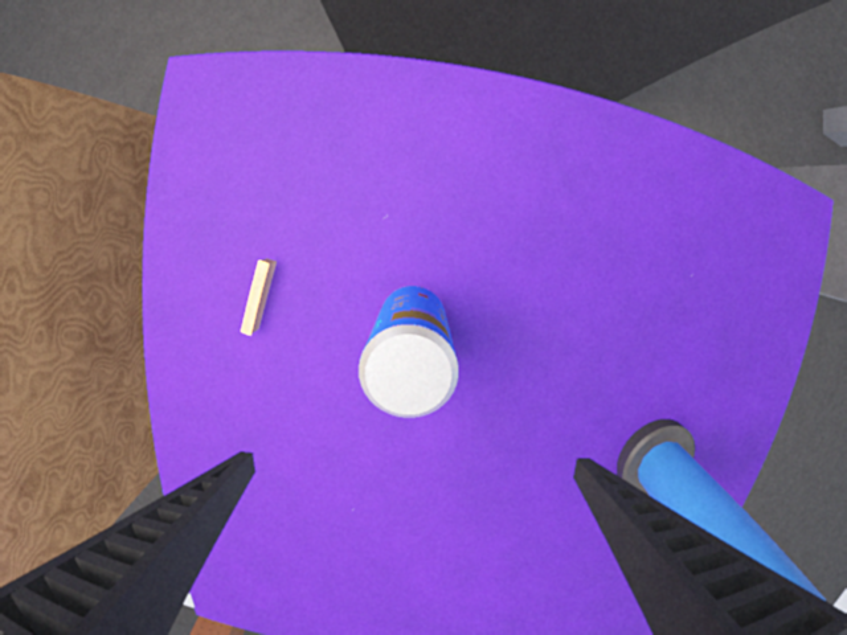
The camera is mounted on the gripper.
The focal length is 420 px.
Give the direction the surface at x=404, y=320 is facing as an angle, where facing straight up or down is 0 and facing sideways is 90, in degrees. 89 deg
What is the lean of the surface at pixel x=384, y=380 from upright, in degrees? 90 deg
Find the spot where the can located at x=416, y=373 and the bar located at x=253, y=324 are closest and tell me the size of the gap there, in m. 0.097m
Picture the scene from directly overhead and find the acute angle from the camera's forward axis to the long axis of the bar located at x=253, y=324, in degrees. 21 deg
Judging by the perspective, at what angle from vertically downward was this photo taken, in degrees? 14 deg
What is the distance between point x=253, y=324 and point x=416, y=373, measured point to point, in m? 0.179m
